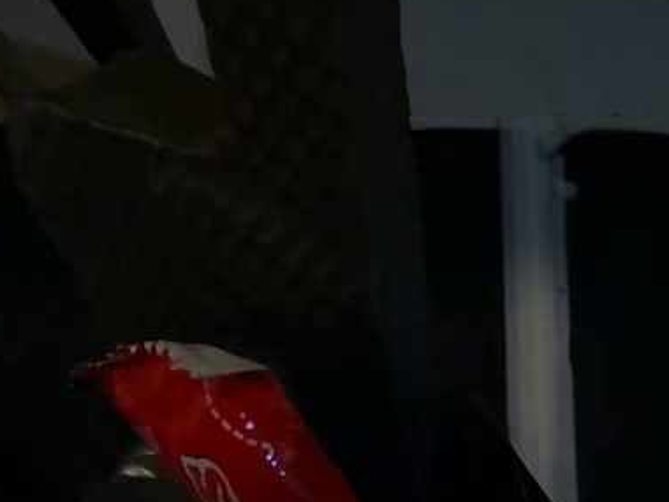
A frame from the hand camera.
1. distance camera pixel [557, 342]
23.8 in.
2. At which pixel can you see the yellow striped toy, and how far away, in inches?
Can't see any yellow striped toy.
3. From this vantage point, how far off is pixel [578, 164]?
25.2 in.
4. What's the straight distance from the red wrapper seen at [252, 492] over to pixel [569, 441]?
23.1 in.
